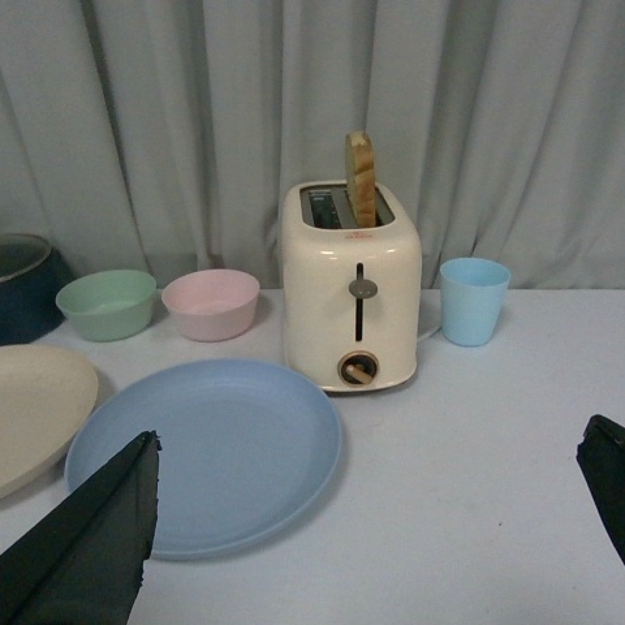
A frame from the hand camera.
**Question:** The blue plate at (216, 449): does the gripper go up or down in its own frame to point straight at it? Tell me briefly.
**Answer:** Move the gripper down.

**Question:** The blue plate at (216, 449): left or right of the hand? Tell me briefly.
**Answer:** The blue plate at (216, 449) lies to the gripper's left.

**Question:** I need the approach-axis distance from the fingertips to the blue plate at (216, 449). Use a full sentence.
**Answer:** The blue plate at (216, 449) lies ahead of the gripper tips, along the gripper axis, by 259 mm.

